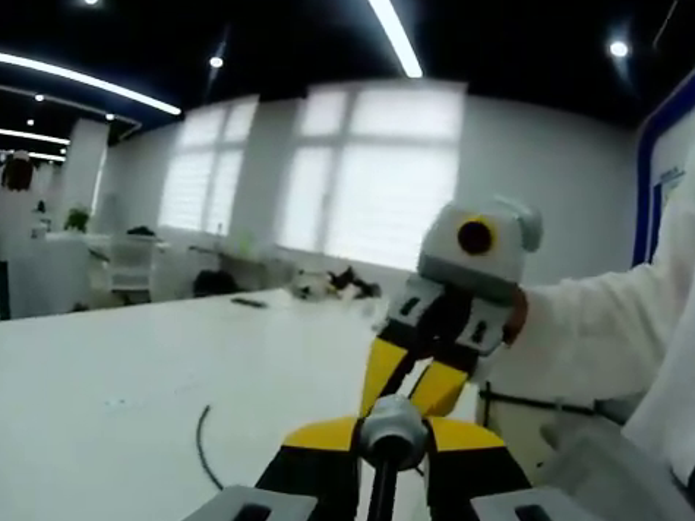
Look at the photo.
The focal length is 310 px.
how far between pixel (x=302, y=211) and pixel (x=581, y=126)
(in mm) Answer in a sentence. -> As the crow flies, pixel (x=302, y=211) to pixel (x=581, y=126) is 2667 mm.
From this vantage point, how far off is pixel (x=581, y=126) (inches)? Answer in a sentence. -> Pixel (x=581, y=126) appears at a camera distance of 74.7 in.
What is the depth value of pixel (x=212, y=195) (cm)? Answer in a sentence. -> From where the picture was taken, pixel (x=212, y=195) is about 339.2 cm away.
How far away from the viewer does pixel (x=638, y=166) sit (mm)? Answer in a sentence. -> The range from the camera to pixel (x=638, y=166) is 1544 mm.
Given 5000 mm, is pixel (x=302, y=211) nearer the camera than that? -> Yes.
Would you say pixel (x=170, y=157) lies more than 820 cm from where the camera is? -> No.
